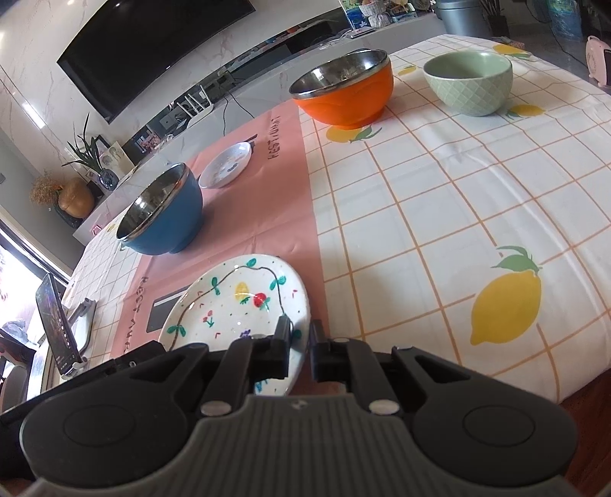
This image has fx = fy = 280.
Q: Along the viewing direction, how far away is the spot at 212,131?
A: roughly 1420 mm
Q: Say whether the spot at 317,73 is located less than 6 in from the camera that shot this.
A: no
